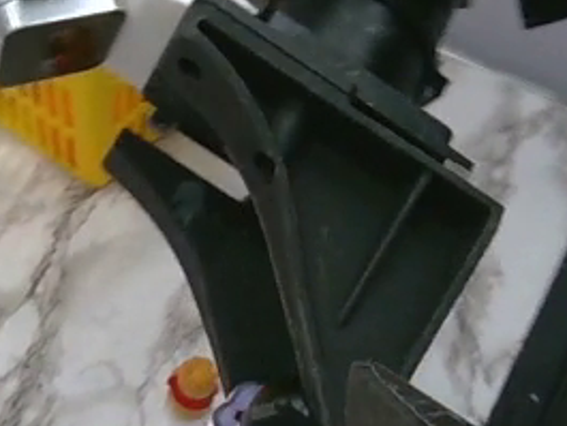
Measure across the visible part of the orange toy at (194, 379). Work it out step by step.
Actual span ≈ 3.4 cm
Edges: (194, 358), (194, 412)
Span in pixels = 412 - 358 = 54 px
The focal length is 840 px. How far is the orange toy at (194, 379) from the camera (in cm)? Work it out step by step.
Depth = focal length × actual span / span in pixels = 840 × 3.4 / 54 = 52.9 cm
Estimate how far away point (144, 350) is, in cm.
56.5
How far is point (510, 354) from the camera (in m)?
0.574
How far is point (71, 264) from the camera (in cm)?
60.1
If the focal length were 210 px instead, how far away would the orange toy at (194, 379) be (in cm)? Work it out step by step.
Depth = focal length × actual span / span in pixels = 210 × 3.4 / 54 = 13.2 cm
